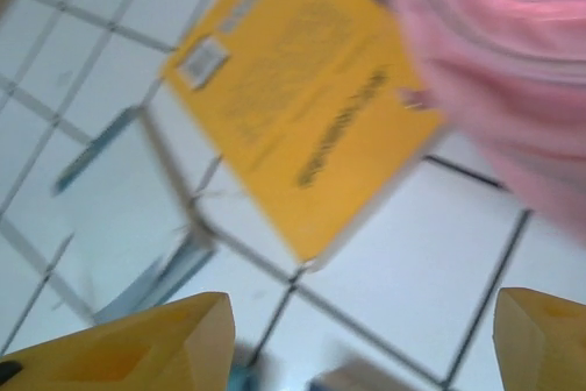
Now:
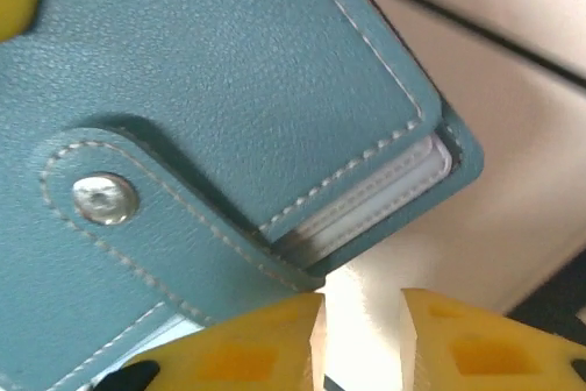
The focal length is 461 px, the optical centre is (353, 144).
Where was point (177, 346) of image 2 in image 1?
on the gripper
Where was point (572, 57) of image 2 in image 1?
[399, 349]
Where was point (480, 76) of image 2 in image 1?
[362, 356]
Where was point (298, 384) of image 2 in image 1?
on the gripper
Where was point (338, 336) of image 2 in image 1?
out of view
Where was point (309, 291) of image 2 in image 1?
on the gripper
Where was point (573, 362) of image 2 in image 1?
on the gripper
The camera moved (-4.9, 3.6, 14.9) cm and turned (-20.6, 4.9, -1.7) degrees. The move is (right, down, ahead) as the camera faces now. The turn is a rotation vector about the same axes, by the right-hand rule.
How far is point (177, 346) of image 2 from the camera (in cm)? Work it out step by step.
In image 1: it moves with the camera, so can't triangulate
Depth by eye ≈ 6.8 cm
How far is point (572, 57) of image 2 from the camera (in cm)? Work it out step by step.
In image 1: (399, 349)
Lens distortion: small
With the camera's turn undone = (399, 349) rotated by (20.6, -4.9, 1.7) degrees = (354, 171)
Disparity in x = 354 - 572 = -218 px
Pixels from centre = 354 - 353 = 1 px
Depth = (focal length * move right - pixels from centre * move ahead) / disparity = (461 * (-4.9) - 1 * 14.9) / (-218) = (-2258.9 - 14.9) / (-218) = -2273.8 / (-218) = 10.4 cm
